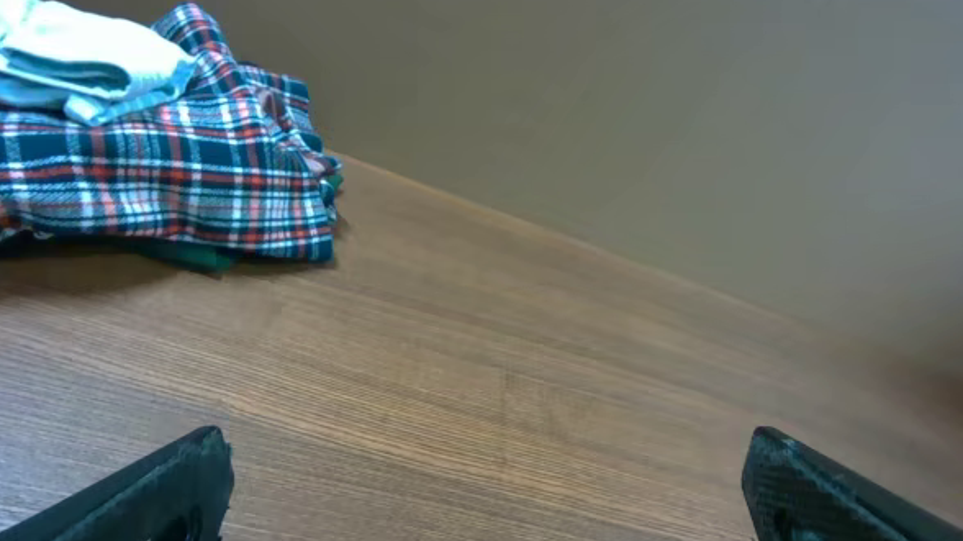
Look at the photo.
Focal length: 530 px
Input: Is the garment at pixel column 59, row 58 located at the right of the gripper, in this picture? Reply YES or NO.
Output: NO.
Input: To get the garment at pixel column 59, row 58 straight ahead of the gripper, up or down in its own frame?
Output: In the end effector's frame, pointing straight at the garment at pixel column 59, row 58 requires the gripper to move up.
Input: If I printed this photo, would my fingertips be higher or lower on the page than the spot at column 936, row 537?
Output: In the photo, the fingertips appear higher than the spot at column 936, row 537.
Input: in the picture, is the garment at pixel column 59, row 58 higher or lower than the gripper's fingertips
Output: The garment at pixel column 59, row 58 is higher in the picture.
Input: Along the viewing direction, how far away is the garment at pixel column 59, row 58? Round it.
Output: The image puts the garment at pixel column 59, row 58 at a depth of 0.31 metres.
